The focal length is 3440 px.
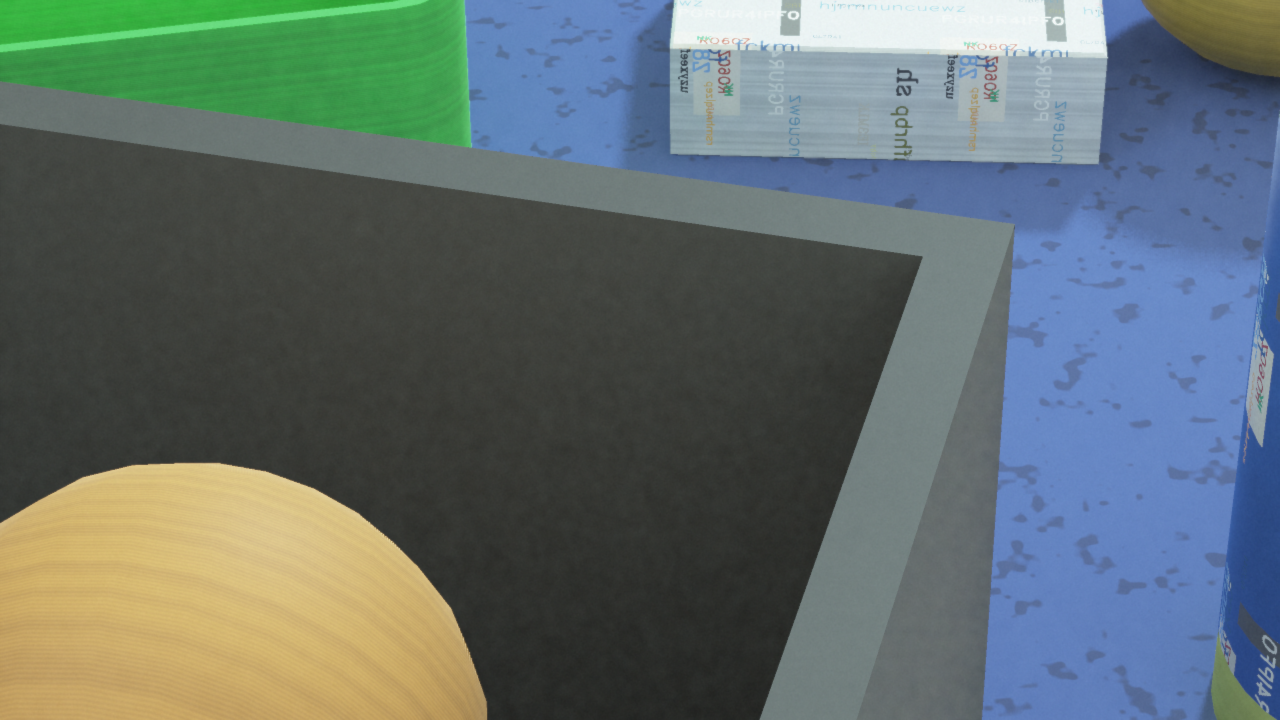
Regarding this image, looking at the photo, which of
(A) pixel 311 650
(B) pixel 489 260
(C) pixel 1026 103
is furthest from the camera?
(C) pixel 1026 103

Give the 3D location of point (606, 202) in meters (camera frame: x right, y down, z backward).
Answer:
(-0.005, -0.024, -0.525)

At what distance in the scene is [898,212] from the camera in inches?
20.56

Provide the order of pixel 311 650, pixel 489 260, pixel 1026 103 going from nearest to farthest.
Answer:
pixel 311 650 → pixel 489 260 → pixel 1026 103

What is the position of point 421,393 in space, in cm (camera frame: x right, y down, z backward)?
(-3.5, 0.5, -55.5)

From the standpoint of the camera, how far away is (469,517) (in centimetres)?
56.8

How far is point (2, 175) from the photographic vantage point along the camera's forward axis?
1.807 feet

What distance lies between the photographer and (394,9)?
681 millimetres

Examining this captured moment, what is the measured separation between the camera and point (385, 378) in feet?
1.82

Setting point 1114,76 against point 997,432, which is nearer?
point 997,432

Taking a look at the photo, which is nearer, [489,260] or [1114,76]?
[489,260]

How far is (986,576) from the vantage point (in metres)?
0.55

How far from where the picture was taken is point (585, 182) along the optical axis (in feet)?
1.74

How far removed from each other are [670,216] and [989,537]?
77 mm

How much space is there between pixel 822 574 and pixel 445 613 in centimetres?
5.5

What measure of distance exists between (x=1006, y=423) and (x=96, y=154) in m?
0.21

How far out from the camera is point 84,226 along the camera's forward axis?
553 millimetres

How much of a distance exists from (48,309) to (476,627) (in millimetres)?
89

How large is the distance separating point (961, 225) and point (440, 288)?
0.08 metres

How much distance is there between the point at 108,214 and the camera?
1.804ft

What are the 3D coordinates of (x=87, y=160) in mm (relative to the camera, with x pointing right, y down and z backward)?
(-87, -32, -544)

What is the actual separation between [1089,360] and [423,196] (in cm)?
20.5
